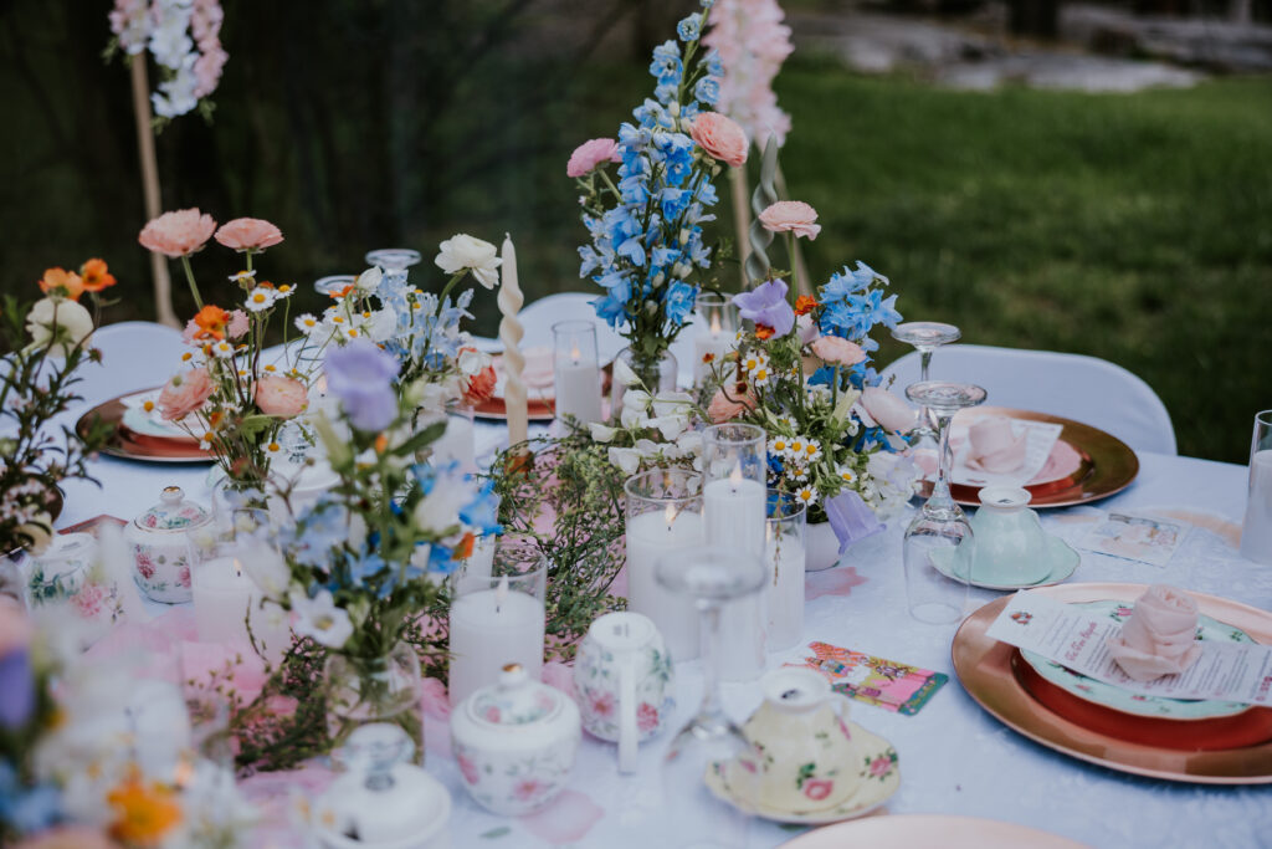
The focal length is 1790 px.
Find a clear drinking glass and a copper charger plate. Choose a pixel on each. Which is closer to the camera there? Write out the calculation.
Clear drinking glass: at (940, 516), depth ≈ 179.1 cm
Copper charger plate: at (1077, 485), depth ≈ 211.9 cm
Compare the depths: 179.1 < 211.9
Closer to the camera: clear drinking glass
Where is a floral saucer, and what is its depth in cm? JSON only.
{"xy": [1129, 697], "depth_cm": 162.3}
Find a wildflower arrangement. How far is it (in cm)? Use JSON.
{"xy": [817, 387], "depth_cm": 188.5}
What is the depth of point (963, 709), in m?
1.66
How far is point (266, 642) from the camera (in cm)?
167.3
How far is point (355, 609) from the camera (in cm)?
146.6
